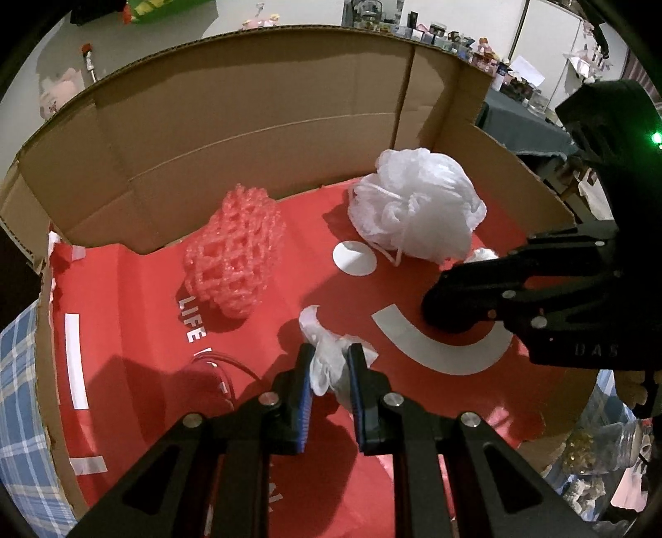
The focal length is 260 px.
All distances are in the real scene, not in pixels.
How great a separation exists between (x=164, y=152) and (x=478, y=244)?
255 mm

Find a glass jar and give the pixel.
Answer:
(604,446)

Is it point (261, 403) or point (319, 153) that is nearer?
point (261, 403)

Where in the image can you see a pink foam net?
[235, 257]

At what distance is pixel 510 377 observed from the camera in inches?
5.53

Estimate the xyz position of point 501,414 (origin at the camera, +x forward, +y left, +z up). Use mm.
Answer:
(126, -114, -85)

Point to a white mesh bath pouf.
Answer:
[417,211]

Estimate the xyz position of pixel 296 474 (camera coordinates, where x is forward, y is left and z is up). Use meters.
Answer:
(0.106, 0.019, -0.098)

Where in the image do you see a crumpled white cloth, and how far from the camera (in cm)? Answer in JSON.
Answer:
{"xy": [332, 355], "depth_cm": 11.9}

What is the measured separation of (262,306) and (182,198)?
0.097 m

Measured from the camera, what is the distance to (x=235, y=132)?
13.2cm

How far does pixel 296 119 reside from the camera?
0.145 m

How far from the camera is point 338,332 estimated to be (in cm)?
14.8

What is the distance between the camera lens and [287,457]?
0.363 ft

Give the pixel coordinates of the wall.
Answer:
(29, 98)

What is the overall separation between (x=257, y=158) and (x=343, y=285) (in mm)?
108

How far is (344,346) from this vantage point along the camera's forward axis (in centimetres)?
12.5

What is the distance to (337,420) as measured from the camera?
0.123 metres

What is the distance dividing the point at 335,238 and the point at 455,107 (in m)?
0.183

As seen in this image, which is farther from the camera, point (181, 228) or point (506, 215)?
point (506, 215)

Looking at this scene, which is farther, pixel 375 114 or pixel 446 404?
pixel 375 114

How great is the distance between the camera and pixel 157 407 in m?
0.106

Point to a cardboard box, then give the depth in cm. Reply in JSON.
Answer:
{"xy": [257, 124], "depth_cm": 13.5}
